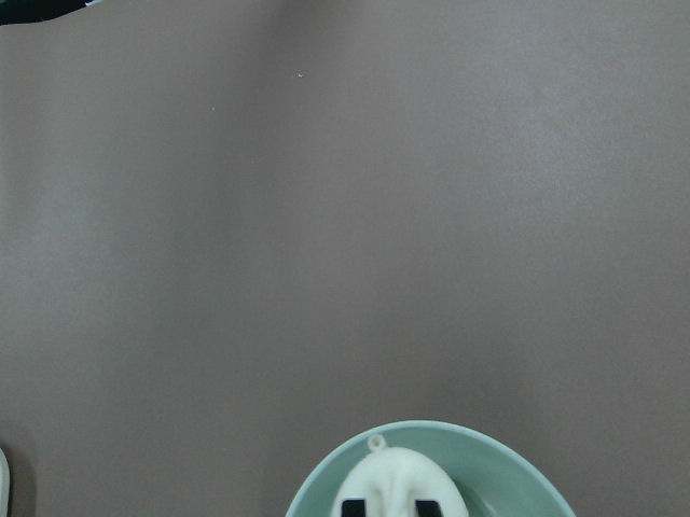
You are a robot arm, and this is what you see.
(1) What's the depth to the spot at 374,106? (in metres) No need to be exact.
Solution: about 0.35 metres
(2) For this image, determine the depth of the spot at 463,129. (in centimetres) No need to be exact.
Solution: about 33 centimetres
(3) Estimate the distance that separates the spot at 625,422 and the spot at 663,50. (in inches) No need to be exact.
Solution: about 9 inches
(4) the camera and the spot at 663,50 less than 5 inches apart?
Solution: no
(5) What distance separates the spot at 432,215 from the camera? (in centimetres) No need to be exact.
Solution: about 31 centimetres
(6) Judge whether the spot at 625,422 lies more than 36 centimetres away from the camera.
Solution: no
